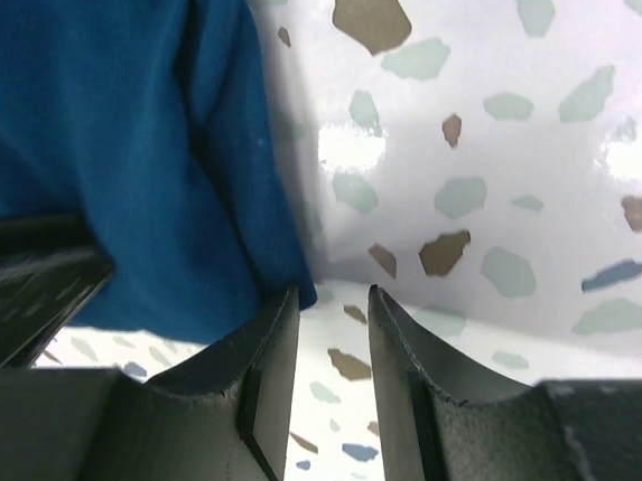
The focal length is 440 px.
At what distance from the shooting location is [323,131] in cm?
13.2

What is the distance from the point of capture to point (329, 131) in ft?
0.43

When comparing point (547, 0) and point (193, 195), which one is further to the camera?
point (193, 195)

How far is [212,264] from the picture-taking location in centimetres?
13.6

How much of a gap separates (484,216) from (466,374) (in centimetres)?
6.2

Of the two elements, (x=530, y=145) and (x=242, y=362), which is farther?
(x=530, y=145)

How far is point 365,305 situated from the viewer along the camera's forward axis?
159 millimetres

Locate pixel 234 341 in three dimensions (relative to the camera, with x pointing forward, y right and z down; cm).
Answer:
(9.6, -1.9, 2.2)

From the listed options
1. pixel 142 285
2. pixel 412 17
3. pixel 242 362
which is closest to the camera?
pixel 242 362

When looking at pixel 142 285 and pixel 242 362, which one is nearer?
pixel 242 362

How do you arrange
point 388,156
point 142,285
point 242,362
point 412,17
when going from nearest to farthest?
point 242,362 → point 412,17 → point 388,156 → point 142,285

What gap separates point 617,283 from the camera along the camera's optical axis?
0.12m

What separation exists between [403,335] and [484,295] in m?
0.05

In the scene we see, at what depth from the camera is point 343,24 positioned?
0.11 m

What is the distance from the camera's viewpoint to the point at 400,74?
11.5 cm

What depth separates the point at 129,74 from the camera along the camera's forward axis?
0.393 ft

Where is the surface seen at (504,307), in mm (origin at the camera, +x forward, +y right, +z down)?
(136, 58, 21)

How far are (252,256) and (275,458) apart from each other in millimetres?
62

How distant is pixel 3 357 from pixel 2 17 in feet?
0.33

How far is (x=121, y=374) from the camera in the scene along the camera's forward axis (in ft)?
0.12

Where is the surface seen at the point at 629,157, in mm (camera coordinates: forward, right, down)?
(102, 74, -20)

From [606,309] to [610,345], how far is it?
13 mm

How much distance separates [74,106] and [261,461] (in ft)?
0.38
